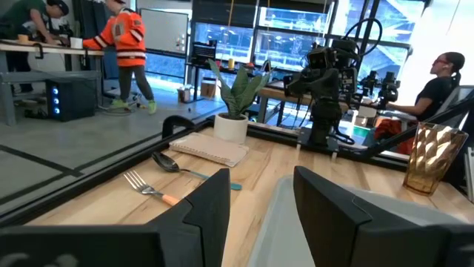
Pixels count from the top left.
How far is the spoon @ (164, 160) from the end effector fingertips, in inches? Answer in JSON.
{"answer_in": 16.5}
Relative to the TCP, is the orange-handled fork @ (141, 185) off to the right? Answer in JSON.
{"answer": false}
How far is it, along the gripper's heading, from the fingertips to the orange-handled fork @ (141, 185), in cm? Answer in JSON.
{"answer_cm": 26.0}
